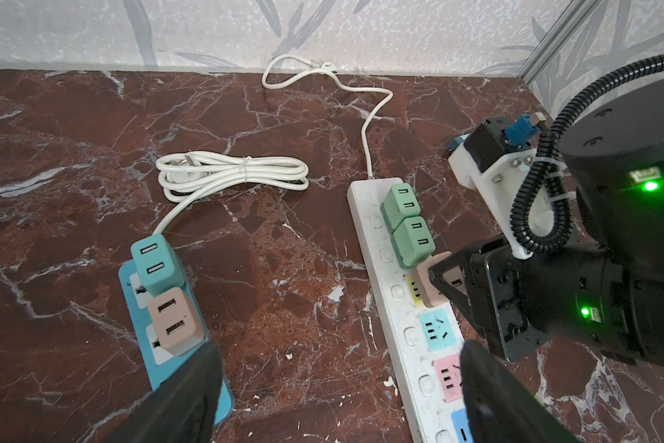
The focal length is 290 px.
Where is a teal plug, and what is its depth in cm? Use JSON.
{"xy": [158, 266], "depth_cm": 24.6}
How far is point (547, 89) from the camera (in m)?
0.70
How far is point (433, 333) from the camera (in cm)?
31.2
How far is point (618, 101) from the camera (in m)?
0.13
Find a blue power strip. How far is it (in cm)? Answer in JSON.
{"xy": [127, 271], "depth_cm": 27.7}
